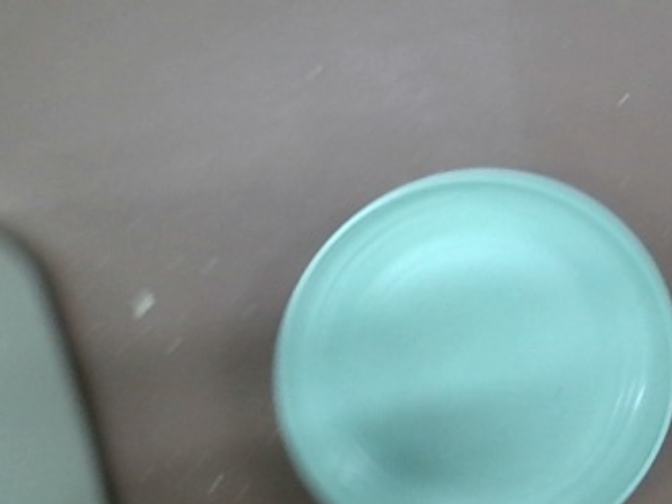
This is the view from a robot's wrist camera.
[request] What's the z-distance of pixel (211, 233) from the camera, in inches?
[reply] The camera is 16.1 inches from pixel (211, 233).
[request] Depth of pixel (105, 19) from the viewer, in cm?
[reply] Roughly 40.3 centimetres.
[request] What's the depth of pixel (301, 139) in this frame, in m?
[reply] Estimated at 0.403 metres.
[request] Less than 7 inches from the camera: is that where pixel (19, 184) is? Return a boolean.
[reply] false
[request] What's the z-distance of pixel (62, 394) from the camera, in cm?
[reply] It's about 38.5 centimetres away.
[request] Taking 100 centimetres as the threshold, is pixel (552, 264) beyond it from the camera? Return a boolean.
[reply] false
